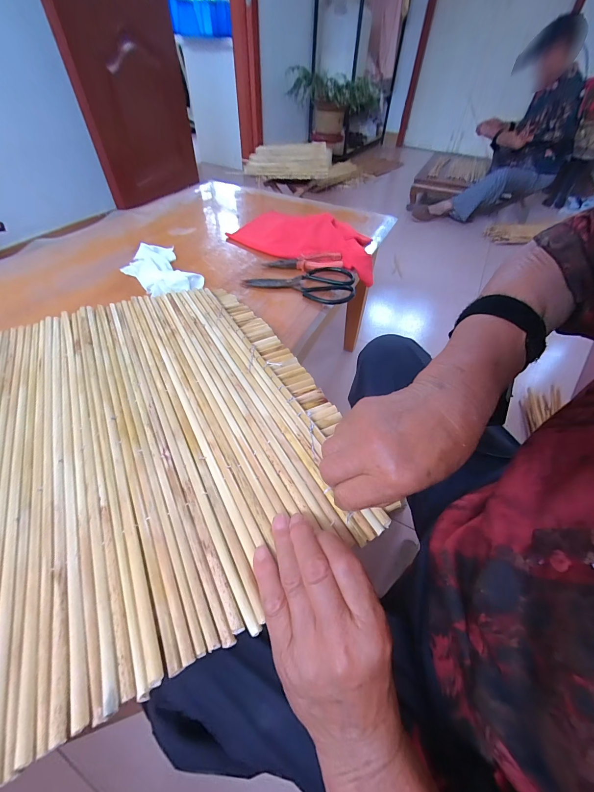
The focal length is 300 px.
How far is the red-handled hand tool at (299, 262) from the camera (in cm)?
59.9
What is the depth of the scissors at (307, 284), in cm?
55.7
